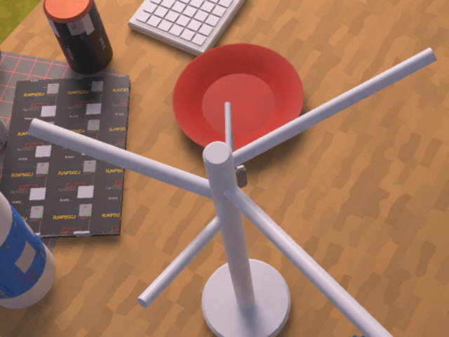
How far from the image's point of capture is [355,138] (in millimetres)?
920

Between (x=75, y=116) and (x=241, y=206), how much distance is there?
49.7cm

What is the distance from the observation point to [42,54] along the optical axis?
1029 mm

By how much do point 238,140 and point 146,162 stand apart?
0.37m

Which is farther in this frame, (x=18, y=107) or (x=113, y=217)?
(x=18, y=107)

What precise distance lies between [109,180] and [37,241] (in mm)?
135

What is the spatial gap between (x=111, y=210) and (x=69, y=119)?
154mm

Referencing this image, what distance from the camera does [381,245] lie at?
2.786 feet

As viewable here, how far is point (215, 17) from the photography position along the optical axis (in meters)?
1.01

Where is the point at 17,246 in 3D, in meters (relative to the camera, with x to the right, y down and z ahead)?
(-0.220, 0.082, 0.750)

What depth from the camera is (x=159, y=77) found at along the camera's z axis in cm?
99.2

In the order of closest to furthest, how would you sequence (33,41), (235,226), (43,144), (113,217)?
(235,226)
(113,217)
(43,144)
(33,41)

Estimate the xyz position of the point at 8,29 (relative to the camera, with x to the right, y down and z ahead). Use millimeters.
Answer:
(-585, -378, 1913)

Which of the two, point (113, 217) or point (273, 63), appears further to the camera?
point (273, 63)

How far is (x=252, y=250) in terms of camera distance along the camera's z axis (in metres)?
0.86

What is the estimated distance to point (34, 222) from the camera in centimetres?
89.0

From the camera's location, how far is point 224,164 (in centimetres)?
50.4
